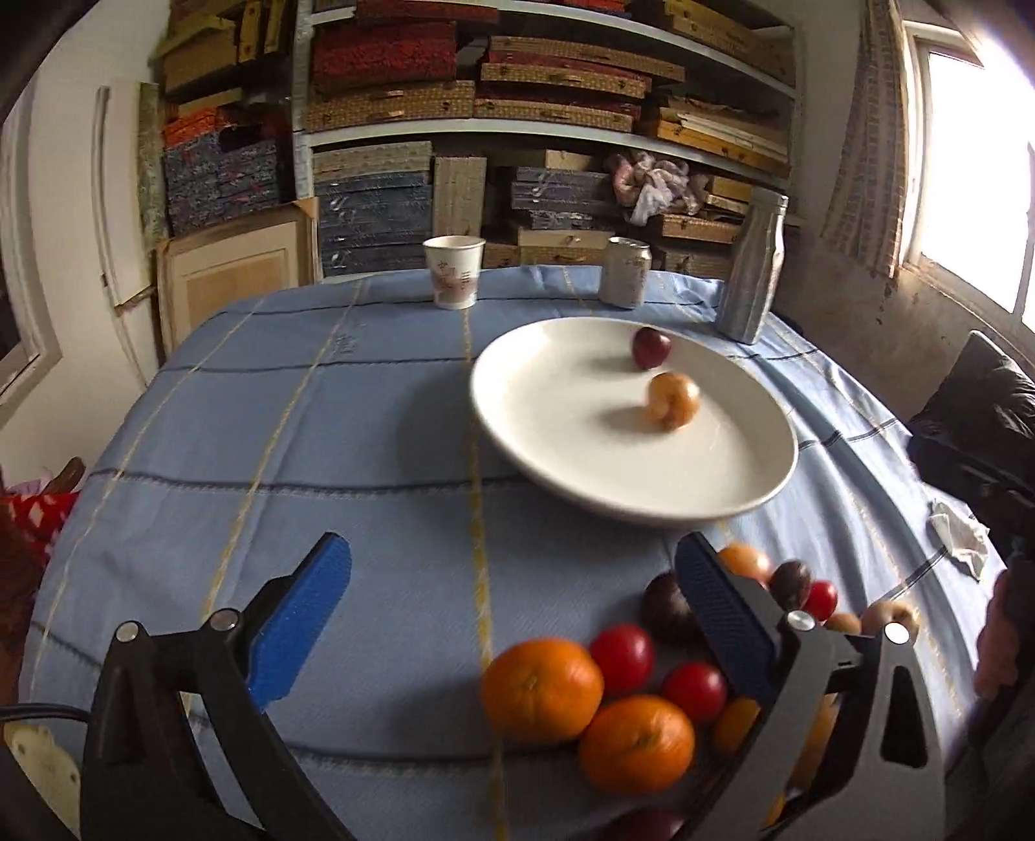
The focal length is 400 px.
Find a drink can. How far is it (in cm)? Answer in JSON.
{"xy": [623, 272], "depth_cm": 47.3}
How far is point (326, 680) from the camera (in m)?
0.143
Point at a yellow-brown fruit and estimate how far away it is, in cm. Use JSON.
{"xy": [673, 402], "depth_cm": 27.9}
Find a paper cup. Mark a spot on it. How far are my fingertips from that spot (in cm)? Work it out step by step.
Where the fingertips would meet: pixel (510, 529), depth ≈ 13.1 cm
Paper cup: pixel (453, 270), depth ≈ 44.1 cm
Forward = object depth - fingertip depth = 44.1 - 13.1 = 31.0 cm
Right of the fingertips ≈ -6.8 cm
Down from the fingertips ≈ -21.8 cm
Total distance = sqrt(forward^2 + right^2 + down^2) = sqrt(31.0^2 + (-6.8)^2 + (-21.8)^2) = 38.5 cm
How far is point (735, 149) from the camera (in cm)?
102.5
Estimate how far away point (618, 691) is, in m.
0.135
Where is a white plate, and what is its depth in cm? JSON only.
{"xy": [549, 415], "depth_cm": 29.8}
